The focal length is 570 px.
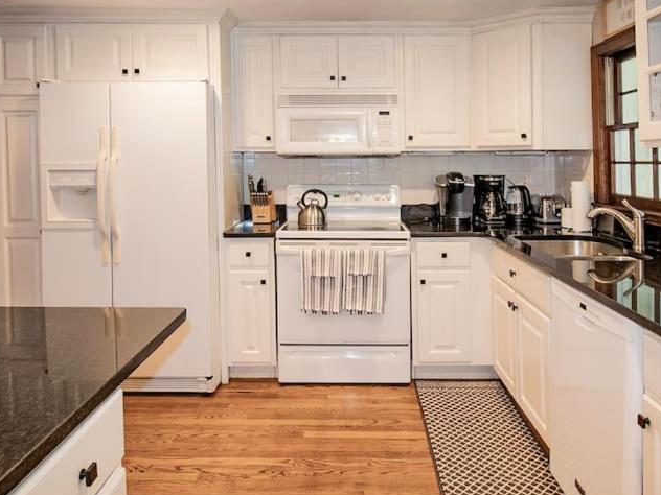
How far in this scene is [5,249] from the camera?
341cm

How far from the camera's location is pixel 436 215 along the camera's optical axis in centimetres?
386

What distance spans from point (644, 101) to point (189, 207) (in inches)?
87.7

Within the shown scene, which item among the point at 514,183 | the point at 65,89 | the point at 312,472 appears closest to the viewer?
the point at 312,472

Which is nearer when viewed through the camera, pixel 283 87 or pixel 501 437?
pixel 501 437

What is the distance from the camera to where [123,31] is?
10.7 ft

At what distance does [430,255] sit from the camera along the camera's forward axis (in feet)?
10.9

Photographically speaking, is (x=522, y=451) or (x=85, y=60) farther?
(x=85, y=60)

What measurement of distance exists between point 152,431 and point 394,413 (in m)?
1.22

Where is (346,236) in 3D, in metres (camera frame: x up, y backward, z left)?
(0.07, -3.27, -0.09)

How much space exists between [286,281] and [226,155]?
849mm

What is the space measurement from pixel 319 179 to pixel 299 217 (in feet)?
1.44

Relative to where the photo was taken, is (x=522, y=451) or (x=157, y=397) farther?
(x=157, y=397)

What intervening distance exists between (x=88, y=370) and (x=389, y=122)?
2.70 m

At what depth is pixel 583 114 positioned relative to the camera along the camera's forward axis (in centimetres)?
329

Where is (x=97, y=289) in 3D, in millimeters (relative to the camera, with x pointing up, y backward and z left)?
(-230, -3194, 1285)

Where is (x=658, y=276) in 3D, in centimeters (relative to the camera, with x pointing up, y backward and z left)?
(-10, -199, -114)

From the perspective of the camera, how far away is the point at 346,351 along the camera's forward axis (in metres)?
3.38

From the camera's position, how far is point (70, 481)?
99cm

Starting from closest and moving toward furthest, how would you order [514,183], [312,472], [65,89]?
1. [312,472]
2. [65,89]
3. [514,183]

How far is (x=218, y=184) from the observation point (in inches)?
130

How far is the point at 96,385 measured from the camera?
1057 mm

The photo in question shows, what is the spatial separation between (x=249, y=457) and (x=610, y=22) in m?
2.92
